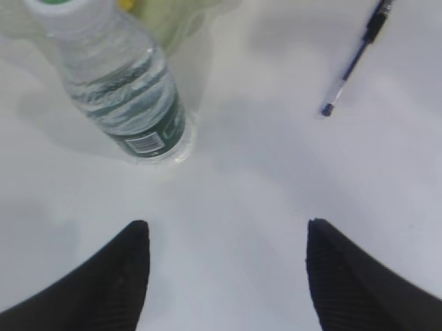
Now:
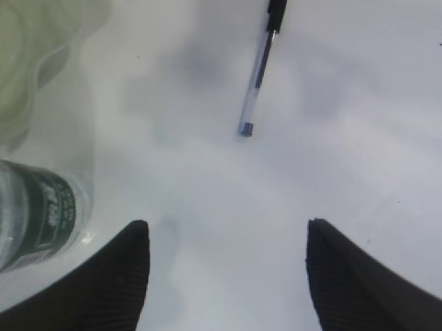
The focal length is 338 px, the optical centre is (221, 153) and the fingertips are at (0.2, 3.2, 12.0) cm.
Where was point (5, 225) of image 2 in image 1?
[162, 98]
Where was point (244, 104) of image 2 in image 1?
[330, 89]
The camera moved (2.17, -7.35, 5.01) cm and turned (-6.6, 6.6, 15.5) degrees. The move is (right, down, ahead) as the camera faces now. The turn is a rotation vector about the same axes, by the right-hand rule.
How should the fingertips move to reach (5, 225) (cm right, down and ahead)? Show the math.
Same point in image 1: (162, 98)
Lens distortion: small
Corrected for the turn = (162, 98) rotated by (6.6, -6.6, -15.5) degrees = (101, 80)
Shift in y = 80 - 225 = -145 px
Pixels from centre = 80 - 153 = -73 px
Depth = (focal length · move down - pixels from centre · move ahead) / shift = (338 · (-7.35) - (-73) · 5.01) / (-145) = (-2484.3 - (-365.73)) / (-145) = -2118.57 / (-145) = 14.6 cm
Right of the camera = (x - centre x) · depth / focal length = (5 - 221) · 14.6 / 338 = -9.3 cm
Down from the camera = (y - centre y) · depth / focal length = (225 - 153) · 14.6 / 338 = 3.1 cm
From the fingertips = (right, down, depth) - fingertips = (-9.3, 3.1, 14.6) - (0.2, 3.2, 12.0) = (-9.5, -0.1, 2.6) cm
Between the fingers? no
